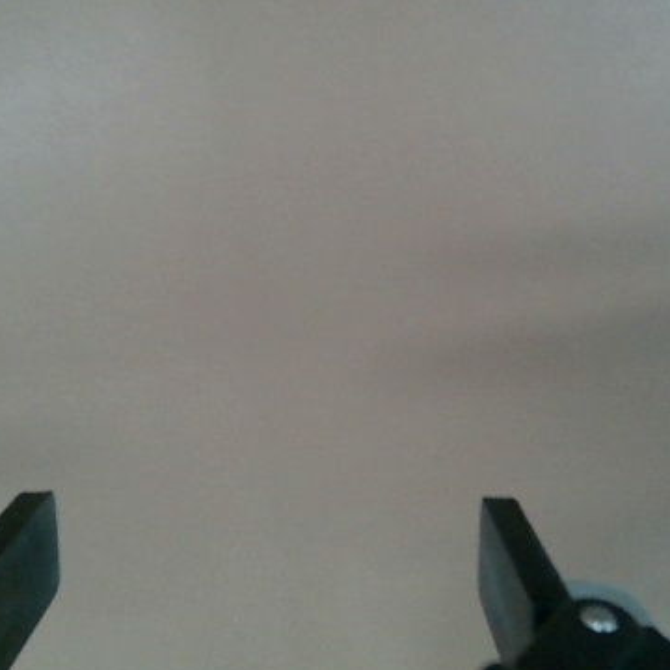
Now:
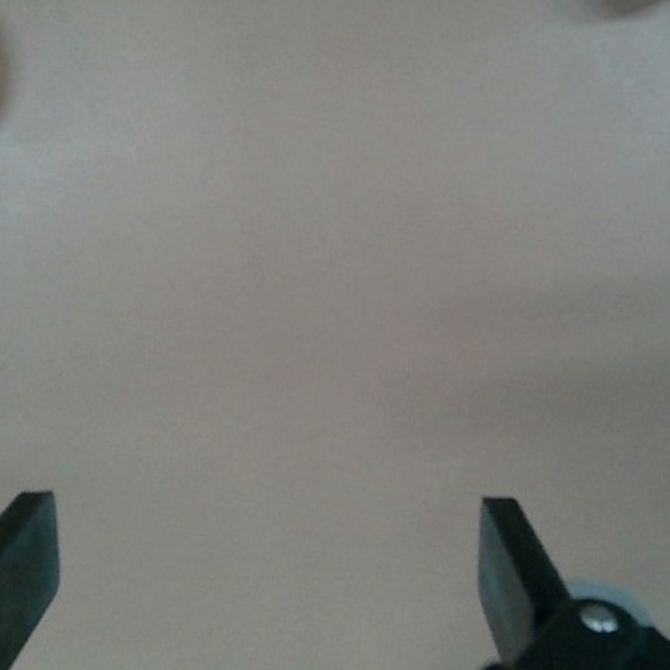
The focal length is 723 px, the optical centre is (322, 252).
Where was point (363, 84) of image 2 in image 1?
[344, 18]
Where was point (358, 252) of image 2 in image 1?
[341, 203]
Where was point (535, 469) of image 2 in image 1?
[531, 430]
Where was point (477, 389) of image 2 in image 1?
[470, 348]
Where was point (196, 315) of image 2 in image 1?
[168, 274]
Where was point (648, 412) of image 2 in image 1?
[651, 368]
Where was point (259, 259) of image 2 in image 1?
[234, 213]
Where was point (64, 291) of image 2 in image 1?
[24, 251]
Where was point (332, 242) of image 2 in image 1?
[312, 193]
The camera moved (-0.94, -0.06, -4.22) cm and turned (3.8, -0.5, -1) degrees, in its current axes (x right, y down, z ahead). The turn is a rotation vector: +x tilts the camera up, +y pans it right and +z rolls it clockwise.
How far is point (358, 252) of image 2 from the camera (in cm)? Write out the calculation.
Same point in image 1: (341, 203)
Lens distortion: small
With the camera's turn undone = (341, 203) rotated by (-3.8, 0.5, 1) degrees = (348, 251)
Parallax in x = 348 - 358 = -10 px
Pixels from centre = 348 - 322 = 26 px
Depth = (focal length * move right - pixels from centre * move ahead) / parallax = (723 * (-0.94) - 26 * (-4.22)) / (-10) = (-679.62 - (-109.72)) / (-10) = -569.9 / (-10) = 57.0 cm
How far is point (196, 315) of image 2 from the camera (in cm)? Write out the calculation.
Same point in image 1: (168, 274)
Lens distortion: small
With the camera's turn undone = (168, 274) rotated by (-3.8, 0.5, 1) degrees = (173, 319)
Parallax in x = 173 - 196 = -23 px
Pixels from centre = 173 - 322 = -149 px
Depth = (focal length * move right - pixels from centre * move ahead) / parallax = (723 * (-0.94) - (-149) * (-4.22)) / (-23) = (-679.62 - 628.78) / (-23) = -1308.4 / (-23) = 56.9 cm
